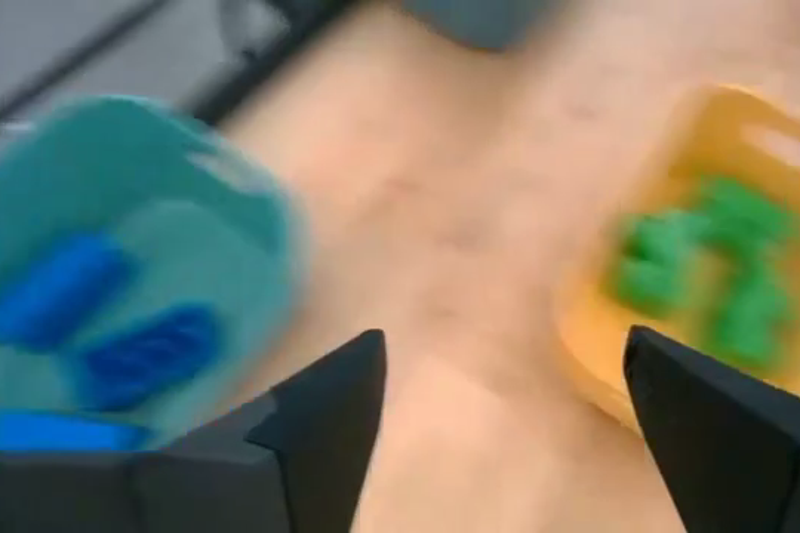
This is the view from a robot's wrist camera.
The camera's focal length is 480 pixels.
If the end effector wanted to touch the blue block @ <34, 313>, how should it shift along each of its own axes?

left by 225 millimeters / down by 47 millimeters / forward by 121 millimeters

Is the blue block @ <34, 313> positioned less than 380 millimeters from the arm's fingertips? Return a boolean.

true

